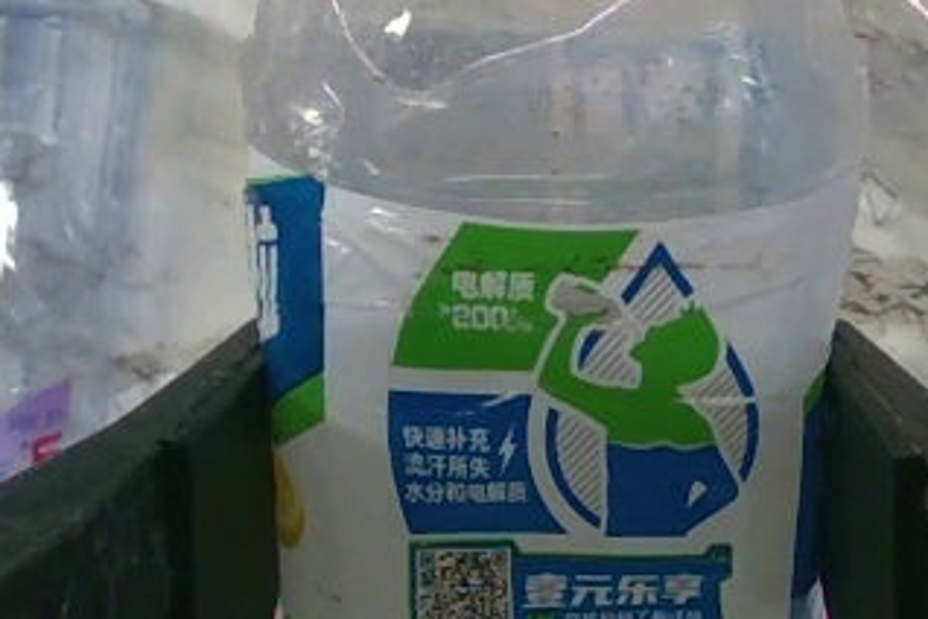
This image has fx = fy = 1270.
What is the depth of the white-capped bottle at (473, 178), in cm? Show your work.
Physical size ≈ 5.7 cm
Edge pixels: (252, 178), (856, 178)
Apparent size = 856 − 252 = 604 px
Depth = focal length × physical size ÷ apparent size = 1270 × 5.7 ÷ 604 = 12.0 cm
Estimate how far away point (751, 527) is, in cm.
12.2
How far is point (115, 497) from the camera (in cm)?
9.1
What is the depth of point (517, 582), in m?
0.120
